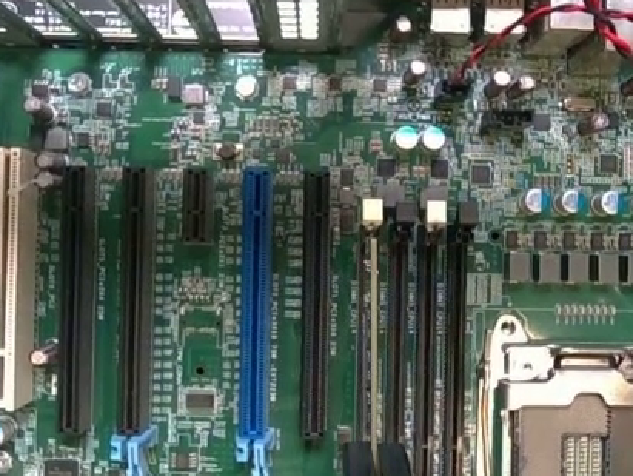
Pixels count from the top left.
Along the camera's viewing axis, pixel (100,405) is 21.1 centimetres out.
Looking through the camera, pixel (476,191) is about 21.4 centimetres away.
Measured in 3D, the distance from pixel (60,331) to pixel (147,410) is 4.0 centimetres.
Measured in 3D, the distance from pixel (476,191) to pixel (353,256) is 4.9 centimetres.
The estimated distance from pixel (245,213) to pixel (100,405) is 8.4 centimetres.
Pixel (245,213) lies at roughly 20.6 centimetres from the camera.
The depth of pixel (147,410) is 21.0 centimetres.
